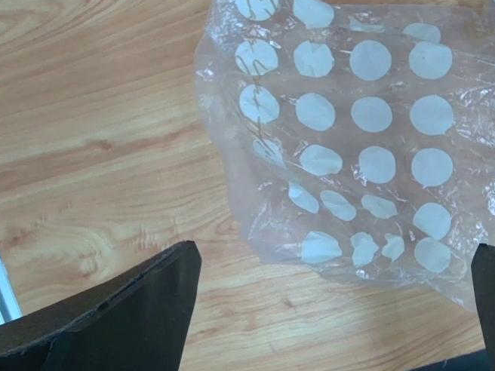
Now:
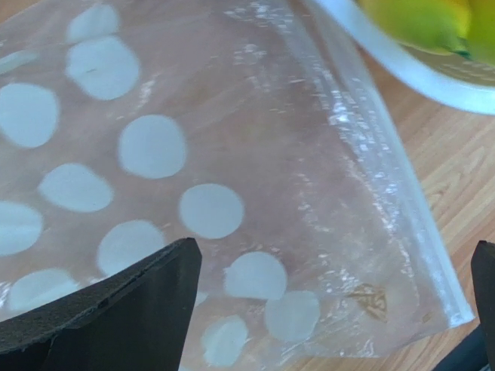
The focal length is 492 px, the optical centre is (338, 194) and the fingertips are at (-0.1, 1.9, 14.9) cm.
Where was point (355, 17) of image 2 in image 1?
out of view
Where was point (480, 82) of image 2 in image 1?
out of view
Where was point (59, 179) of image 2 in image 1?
[367, 103]
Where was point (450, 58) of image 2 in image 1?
out of view
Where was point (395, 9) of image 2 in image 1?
out of view
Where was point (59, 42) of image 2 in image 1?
[400, 32]
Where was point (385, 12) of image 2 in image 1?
out of view
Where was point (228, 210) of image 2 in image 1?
[442, 172]
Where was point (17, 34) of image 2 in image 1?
[375, 14]
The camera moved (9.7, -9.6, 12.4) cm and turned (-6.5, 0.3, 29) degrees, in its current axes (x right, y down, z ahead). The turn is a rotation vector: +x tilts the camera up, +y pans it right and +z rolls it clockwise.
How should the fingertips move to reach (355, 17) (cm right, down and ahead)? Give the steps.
Same point in image 1: out of view, so can't triangulate
Depth by eye: about 17.5 cm
Right of the camera = (x - centre x) * depth / focal length = (355 - 338) * 17.5 / 492 = 0.6 cm
Down from the camera = (y - centre y) * depth / focal length = (17 - 194) * 17.5 / 492 = -6.3 cm
From the fingertips = (right, down, depth) - fingertips = (0.6, -6.3, 17.5) - (-0.1, 1.9, 14.9) = (0.7, -8.2, 2.6) cm
Is that point where the fingertips would close? no
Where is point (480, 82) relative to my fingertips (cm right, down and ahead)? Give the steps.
Same point in image 1: out of view, so can't triangulate
Depth by eye: about 18.7 cm
Right of the camera = (x - centre x) * depth / focal length = (480 - 338) * 18.7 / 492 = 5.4 cm
Down from the camera = (y - centre y) * depth / focal length = (82 - 194) * 18.7 / 492 = -4.3 cm
From the fingertips = (right, down, depth) - fingertips = (5.4, -4.3, 18.7) - (-0.1, 1.9, 14.9) = (5.5, -6.2, 3.8) cm
Is that point where the fingertips would close? no
